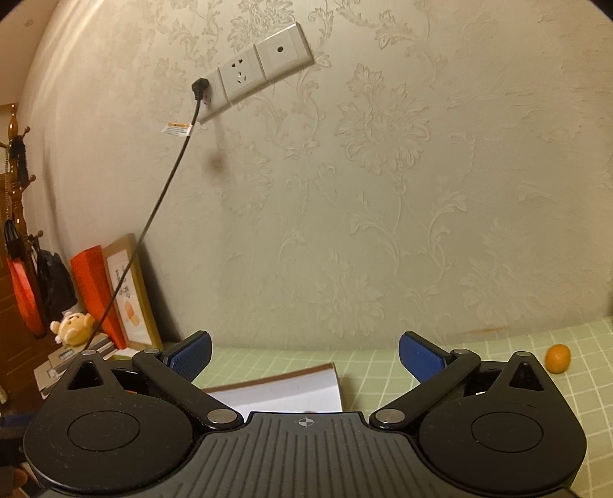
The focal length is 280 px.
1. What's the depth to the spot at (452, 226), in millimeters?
370 millimeters
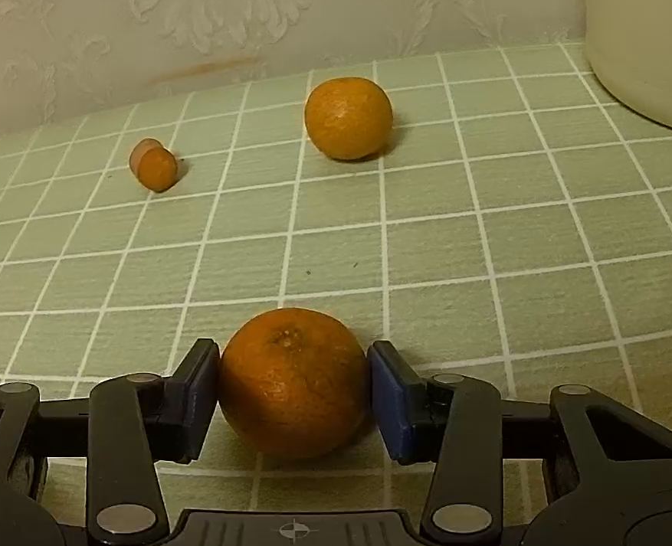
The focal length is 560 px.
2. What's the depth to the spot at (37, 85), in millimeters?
356 millimeters
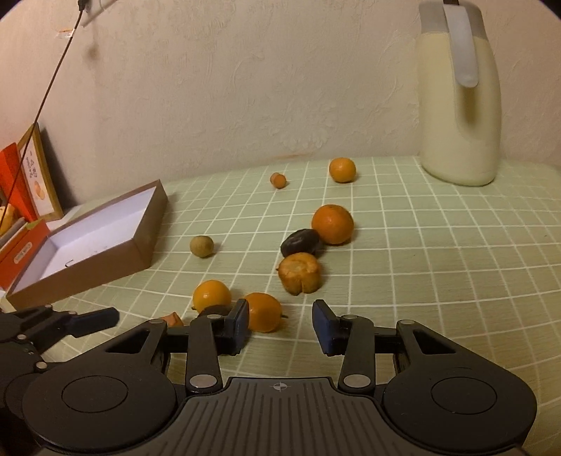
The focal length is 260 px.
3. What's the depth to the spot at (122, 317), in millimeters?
240 millimeters
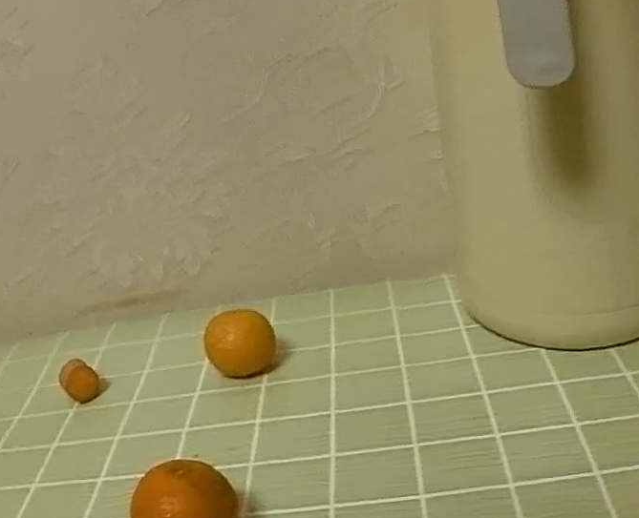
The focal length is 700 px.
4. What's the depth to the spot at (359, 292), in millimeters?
462 millimeters
